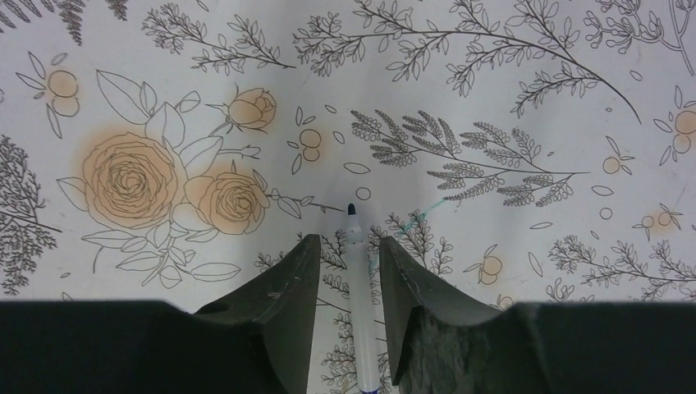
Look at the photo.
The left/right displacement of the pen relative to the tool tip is 3 millimetres to the right.
